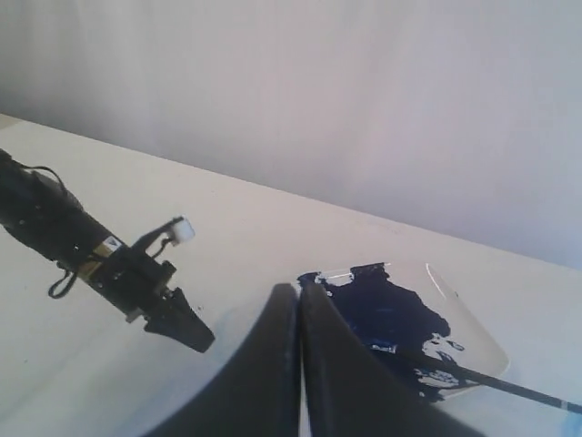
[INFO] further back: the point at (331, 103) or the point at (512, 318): The point at (331, 103).
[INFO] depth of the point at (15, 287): 26.6 inches.
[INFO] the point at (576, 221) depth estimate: 30.0 inches.
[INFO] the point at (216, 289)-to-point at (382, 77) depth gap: 4.7 inches.
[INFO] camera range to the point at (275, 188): 42.0 inches.
